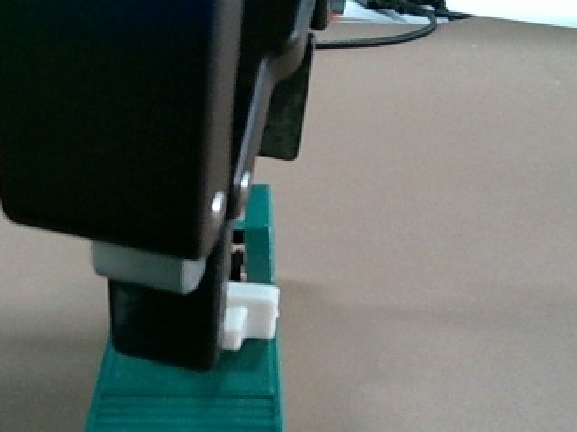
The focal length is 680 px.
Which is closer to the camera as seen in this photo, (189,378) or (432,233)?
(189,378)

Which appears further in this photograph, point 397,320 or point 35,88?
point 397,320

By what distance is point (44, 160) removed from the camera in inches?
3.77

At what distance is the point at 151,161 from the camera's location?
94mm

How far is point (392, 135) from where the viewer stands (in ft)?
1.228

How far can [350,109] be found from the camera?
408mm

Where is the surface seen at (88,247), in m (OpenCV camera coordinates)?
(-0.078, 0.012, 0.257)

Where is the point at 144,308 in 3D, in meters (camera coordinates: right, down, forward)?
(-0.027, 0.017, 0.123)

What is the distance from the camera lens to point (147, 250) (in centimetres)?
10.1

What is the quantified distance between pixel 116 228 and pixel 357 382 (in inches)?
4.75

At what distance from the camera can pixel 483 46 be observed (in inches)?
21.69

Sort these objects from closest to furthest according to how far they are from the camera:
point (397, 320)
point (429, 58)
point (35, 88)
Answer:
point (35, 88) → point (397, 320) → point (429, 58)

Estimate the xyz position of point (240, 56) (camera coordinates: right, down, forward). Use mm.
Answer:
(-8, -27, 118)

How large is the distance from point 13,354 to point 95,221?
0.407ft

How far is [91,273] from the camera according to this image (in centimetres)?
24.1

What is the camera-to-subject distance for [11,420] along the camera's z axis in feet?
0.580

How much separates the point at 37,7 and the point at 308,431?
0.132m

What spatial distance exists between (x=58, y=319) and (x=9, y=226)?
70 millimetres

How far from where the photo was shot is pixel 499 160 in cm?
35.2

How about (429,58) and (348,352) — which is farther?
(429,58)

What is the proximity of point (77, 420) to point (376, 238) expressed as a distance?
142mm

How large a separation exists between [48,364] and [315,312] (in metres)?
0.088

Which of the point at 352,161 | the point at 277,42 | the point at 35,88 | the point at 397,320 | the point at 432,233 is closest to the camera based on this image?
the point at 35,88
